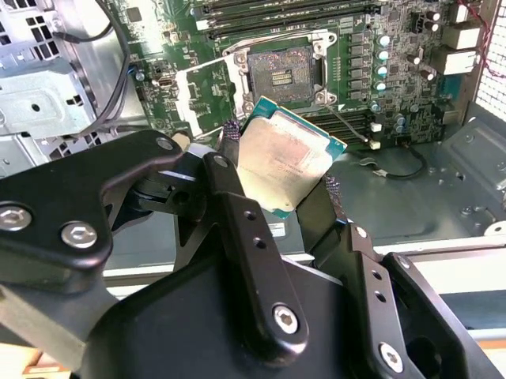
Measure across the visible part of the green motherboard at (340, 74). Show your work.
Real size ~ 30.0 cm
Opposite edges: (135, 74), (462, 74)
Size in pixels = 462 - 135 = 327 px
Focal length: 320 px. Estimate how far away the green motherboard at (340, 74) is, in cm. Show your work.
Depth = focal length * real size / size in pixels = 320 * 30.0 / 327 = 29.4 cm
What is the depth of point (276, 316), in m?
0.062
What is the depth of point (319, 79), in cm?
29.6
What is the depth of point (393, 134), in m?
0.327
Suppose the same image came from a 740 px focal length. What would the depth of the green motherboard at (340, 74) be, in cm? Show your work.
Depth = focal length * real size / size in pixels = 740 * 30.0 / 327 = 67.9 cm
